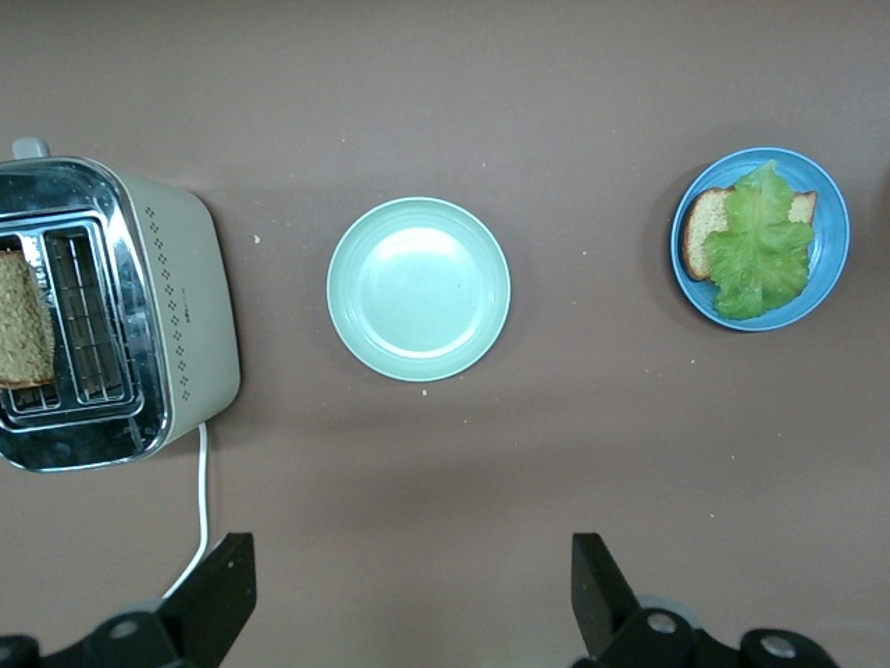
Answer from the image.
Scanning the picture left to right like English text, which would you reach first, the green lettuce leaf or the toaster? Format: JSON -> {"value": "the toaster"}
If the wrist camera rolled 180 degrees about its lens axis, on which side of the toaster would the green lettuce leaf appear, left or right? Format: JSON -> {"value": "left"}
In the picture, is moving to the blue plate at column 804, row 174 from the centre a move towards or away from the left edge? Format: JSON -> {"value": "away from"}
